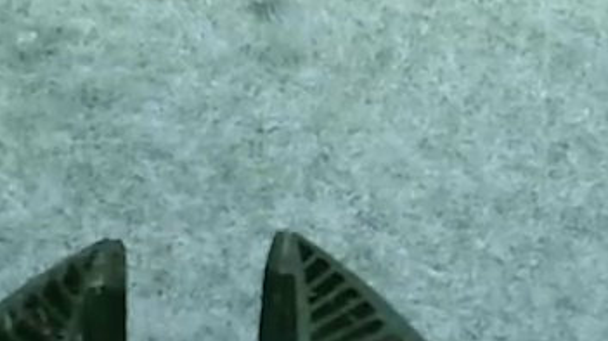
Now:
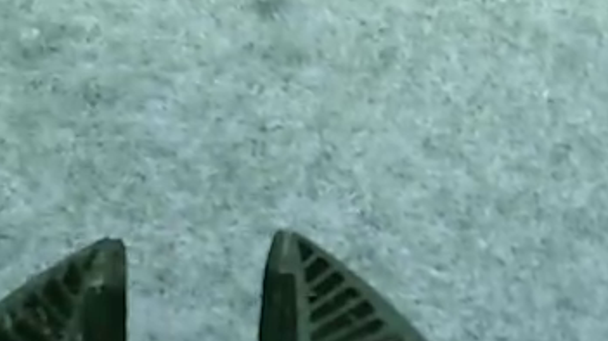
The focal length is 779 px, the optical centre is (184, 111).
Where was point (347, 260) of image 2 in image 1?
[345, 260]
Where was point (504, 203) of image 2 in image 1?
[502, 202]
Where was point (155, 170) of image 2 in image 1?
[152, 172]
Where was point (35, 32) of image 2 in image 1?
[32, 35]
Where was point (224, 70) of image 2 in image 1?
[221, 71]
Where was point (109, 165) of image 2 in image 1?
[107, 167]
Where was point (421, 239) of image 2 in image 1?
[419, 239]
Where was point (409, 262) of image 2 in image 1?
[407, 262]
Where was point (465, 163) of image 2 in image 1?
[462, 163]
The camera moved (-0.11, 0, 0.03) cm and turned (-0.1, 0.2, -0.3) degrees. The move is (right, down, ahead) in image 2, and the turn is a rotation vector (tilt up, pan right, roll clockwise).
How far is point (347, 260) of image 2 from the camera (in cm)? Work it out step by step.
Match in image 1: (345, 260)
Lens distortion: small
With the camera's turn undone = (345, 260) rotated by (0.1, -0.2, 0.3) degrees = (341, 259)
Disparity in x = 341 - 347 = -6 px, too small to triangulate
Estimated depth ~ 17.5 cm
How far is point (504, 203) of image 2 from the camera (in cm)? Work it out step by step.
Match in image 1: (502, 202)
Lens distortion: small
With the camera's turn undone = (502, 202) rotated by (0.1, -0.2, 0.3) degrees = (498, 202)
Disparity in x = 498 - 504 = -6 px, too small to triangulate
Estimated depth ~ 18.6 cm
